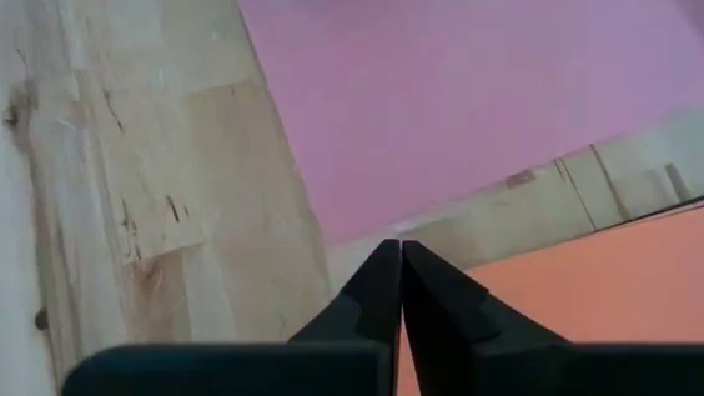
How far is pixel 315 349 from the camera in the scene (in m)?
0.035

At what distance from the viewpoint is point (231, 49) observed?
0.774 ft

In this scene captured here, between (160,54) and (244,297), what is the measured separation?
146 mm

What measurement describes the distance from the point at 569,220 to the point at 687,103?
120mm

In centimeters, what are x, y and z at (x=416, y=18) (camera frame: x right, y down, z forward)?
(4.1, -11.3, 25.0)

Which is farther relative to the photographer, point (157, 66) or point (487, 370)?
point (157, 66)

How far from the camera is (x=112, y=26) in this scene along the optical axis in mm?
235

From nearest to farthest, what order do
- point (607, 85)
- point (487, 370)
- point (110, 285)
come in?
point (487, 370) → point (110, 285) → point (607, 85)

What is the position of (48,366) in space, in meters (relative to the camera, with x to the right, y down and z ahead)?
(-0.137, 0.076, 0.186)

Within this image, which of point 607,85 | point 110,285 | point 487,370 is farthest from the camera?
point 607,85

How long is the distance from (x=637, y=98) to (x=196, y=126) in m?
0.266

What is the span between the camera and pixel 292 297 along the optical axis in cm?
20.0

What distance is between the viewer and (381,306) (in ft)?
0.219

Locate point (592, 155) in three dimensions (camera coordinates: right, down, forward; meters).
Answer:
(0.142, -0.025, 0.232)

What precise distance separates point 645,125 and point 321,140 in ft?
0.653

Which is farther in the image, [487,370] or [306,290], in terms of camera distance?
[306,290]

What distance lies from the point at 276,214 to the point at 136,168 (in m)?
0.077

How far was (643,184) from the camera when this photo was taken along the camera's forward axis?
0.229 m

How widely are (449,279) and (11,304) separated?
213 millimetres

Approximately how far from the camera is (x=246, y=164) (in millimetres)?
217

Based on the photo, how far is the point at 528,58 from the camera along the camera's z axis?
0.813 feet

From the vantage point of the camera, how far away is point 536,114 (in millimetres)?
237
